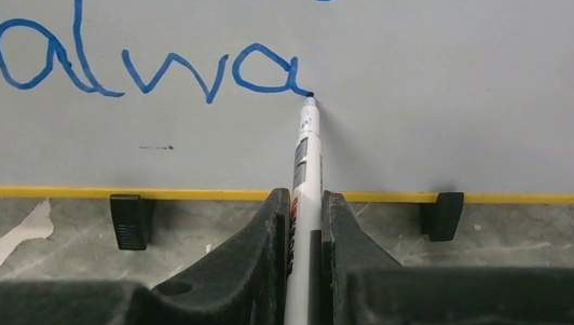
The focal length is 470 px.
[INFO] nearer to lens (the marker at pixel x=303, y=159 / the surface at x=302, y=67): marker at pixel x=303, y=159
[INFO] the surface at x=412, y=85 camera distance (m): 0.20
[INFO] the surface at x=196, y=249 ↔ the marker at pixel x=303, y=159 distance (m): 0.11
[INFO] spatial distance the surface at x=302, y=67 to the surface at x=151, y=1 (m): 0.06
